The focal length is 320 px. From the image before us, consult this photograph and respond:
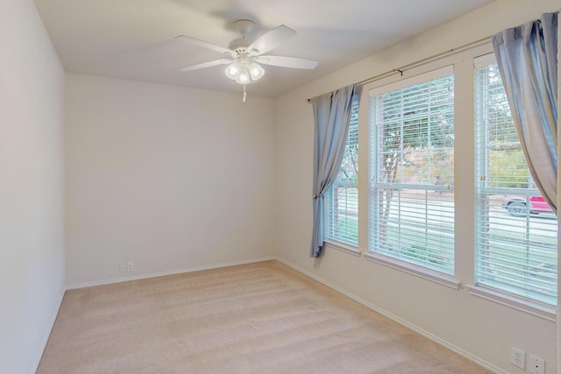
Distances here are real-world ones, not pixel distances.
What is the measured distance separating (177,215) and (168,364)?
7.93 ft

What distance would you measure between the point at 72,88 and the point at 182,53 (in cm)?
165

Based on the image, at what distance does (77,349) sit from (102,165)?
2.25 meters

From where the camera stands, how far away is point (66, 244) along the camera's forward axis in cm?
385

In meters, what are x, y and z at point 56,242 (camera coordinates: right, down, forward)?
(-2.28, 0.56, 3.26)

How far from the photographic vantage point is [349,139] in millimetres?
3695

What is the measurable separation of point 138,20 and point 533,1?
2.81 m

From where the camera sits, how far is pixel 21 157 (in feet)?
6.67

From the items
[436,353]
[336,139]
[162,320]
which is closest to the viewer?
[436,353]

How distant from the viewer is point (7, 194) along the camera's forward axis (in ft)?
5.78

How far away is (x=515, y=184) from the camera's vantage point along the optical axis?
7.21ft

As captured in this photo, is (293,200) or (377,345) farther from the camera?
(293,200)

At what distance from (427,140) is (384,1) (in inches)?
46.8

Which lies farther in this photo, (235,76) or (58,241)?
(58,241)

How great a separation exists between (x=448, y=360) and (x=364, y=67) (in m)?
2.80

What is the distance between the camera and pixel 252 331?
2.85 metres

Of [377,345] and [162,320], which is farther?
[162,320]

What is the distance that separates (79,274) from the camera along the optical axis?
3941 millimetres

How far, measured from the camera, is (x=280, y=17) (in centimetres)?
252

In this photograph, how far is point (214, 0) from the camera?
2.26m

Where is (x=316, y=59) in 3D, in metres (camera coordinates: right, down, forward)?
(0.38, -1.38, 3.46)

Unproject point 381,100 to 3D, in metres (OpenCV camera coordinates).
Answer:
(1.03, -0.88, 3.25)

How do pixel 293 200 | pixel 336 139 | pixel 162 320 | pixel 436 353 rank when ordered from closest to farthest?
pixel 436 353, pixel 162 320, pixel 336 139, pixel 293 200
